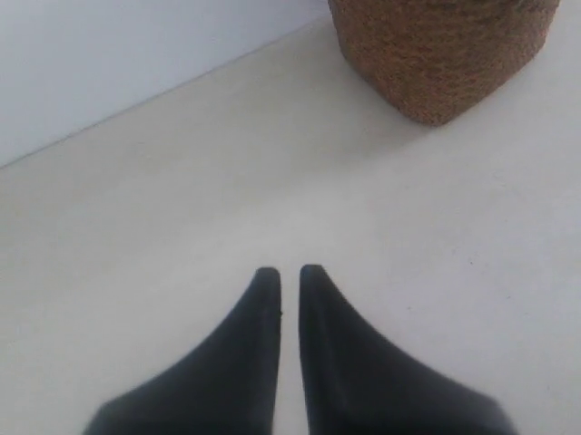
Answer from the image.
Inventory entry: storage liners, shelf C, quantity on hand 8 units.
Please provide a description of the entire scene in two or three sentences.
The photograph shows a pale, mostly bare surface whose straight edge runs diagonally across the upper left. A brown, rough-textured object, resembling a basket, is partly visible at the upper right. Two dark gripper fingers extend into view from the bottom of the frame.

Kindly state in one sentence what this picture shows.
The picture shows two dark gripper fingers above a largely empty pale surface, with part of a brown, rough-textured object at the upper right.

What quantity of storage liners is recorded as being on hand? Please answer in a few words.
8 units

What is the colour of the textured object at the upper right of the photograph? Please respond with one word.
Brown

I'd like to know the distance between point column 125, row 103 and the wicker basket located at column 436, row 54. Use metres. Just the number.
0.383

